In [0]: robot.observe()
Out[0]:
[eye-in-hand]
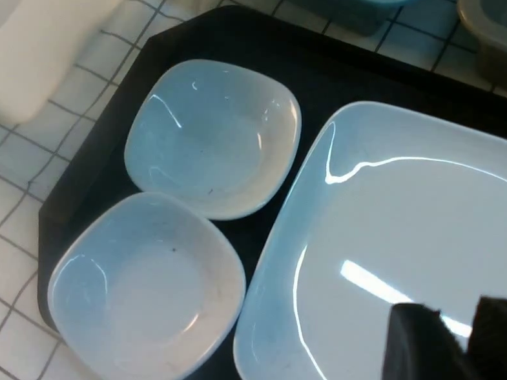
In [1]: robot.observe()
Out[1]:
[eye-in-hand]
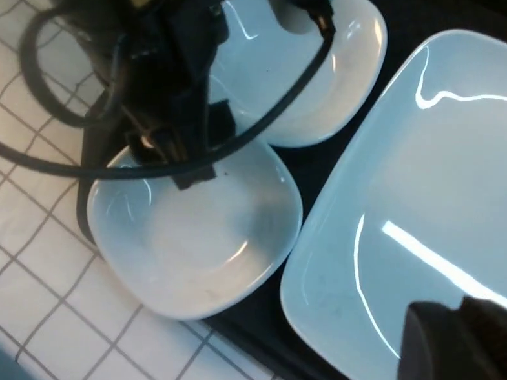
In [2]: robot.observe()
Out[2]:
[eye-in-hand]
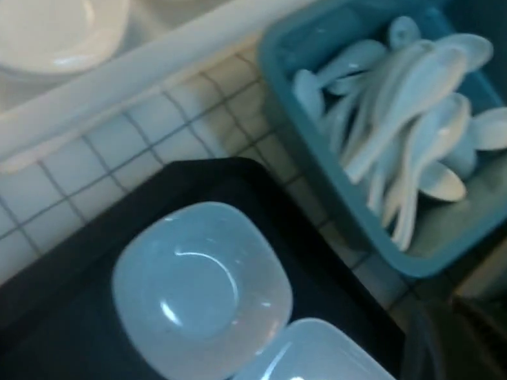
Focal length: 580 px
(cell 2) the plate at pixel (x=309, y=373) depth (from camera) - 46.0 centimeters
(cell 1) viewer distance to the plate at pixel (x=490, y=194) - 37.8 centimeters
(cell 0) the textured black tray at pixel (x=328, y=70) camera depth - 48.3 centimeters
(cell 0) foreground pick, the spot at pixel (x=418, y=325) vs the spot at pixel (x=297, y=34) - the spot at pixel (x=418, y=325)
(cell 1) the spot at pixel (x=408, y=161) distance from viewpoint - 39.0 centimeters
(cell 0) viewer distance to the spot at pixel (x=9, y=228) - 45.6 centimeters
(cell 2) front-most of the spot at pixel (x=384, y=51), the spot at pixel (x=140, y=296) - the spot at pixel (x=140, y=296)
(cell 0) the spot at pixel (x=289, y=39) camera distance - 49.5 centimeters
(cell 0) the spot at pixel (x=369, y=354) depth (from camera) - 39.7 centimeters
